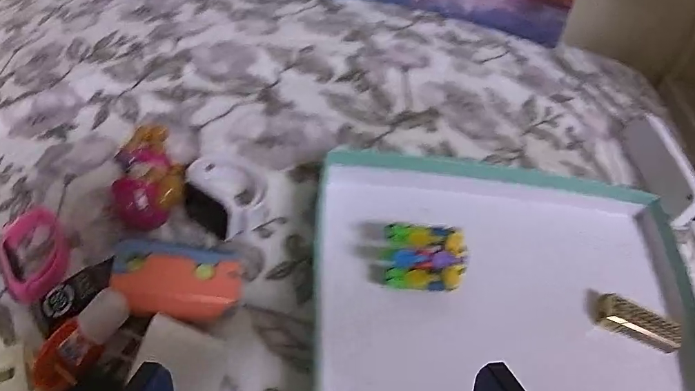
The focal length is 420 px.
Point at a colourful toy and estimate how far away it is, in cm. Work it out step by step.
Pixel: (424, 256)
Opposite edges: (422, 289), (428, 227)
Size in pixels = √((428 - 422)² + (289 - 227)²) = 62 px
Real size ≈ 3.4 cm
Depth = focal length · real size / size in pixels = 420 · 3.4 / 62 = 23.0 cm
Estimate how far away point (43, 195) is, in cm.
25.7
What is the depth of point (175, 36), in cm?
35.7
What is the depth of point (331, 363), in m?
0.220
